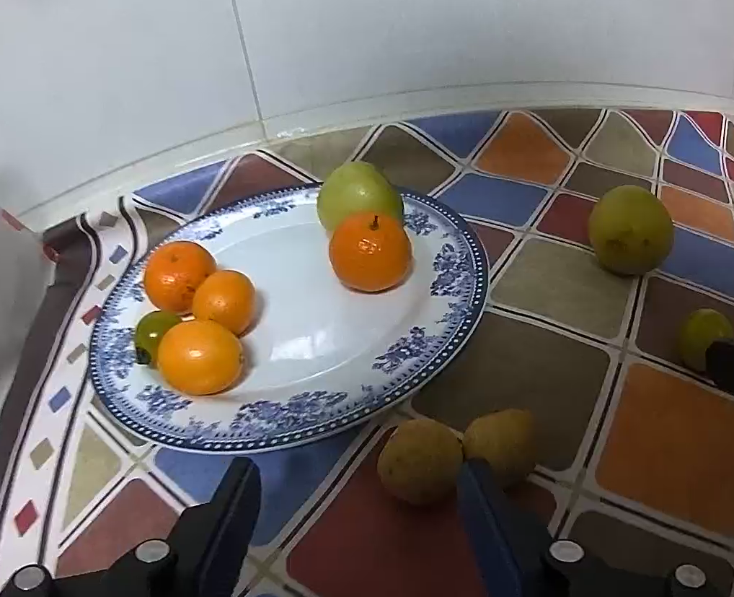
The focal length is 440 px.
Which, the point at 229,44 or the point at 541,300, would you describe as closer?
the point at 541,300

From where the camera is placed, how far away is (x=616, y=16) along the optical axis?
32.3 centimetres

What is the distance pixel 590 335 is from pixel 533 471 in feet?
0.259

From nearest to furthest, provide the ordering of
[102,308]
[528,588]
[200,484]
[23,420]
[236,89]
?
[528,588]
[200,484]
[23,420]
[102,308]
[236,89]

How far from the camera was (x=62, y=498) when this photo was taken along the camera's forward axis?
0.484ft

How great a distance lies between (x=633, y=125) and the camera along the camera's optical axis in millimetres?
351

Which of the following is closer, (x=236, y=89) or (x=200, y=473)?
(x=200, y=473)

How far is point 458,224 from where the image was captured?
248mm

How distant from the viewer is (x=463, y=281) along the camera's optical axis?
0.209 meters

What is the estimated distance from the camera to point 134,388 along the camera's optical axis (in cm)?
18.1

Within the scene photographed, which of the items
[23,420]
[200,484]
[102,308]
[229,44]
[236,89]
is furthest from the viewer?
[236,89]

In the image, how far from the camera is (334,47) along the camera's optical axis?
30.5cm

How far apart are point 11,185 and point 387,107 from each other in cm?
32.7

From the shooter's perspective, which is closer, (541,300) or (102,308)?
(541,300)

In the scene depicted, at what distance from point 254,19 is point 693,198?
371mm

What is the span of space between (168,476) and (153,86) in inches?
11.05

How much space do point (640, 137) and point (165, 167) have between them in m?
0.428

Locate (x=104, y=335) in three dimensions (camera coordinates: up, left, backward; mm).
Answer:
(-17, 146, -215)

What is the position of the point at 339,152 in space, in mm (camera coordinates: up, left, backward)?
(111, 20, -325)

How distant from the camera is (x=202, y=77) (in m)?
0.292

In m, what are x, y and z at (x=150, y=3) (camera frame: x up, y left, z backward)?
(0.222, 0.154, -0.244)

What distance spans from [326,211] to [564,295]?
135mm

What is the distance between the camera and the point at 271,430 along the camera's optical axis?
0.154 metres
